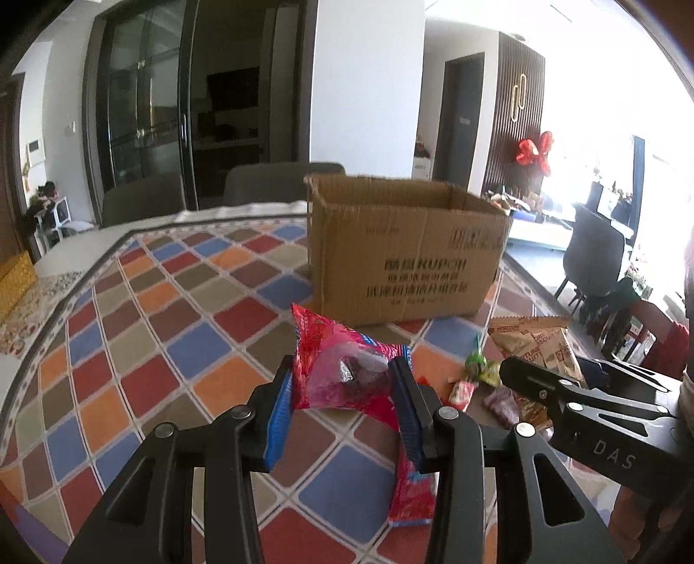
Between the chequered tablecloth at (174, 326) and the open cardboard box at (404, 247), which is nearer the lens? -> open cardboard box
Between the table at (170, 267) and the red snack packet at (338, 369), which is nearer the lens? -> red snack packet
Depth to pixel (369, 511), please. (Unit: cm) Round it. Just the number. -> 15
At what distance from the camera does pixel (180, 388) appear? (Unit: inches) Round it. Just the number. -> 9
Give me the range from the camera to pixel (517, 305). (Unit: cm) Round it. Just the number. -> 38
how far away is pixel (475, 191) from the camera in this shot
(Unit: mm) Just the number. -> 2375
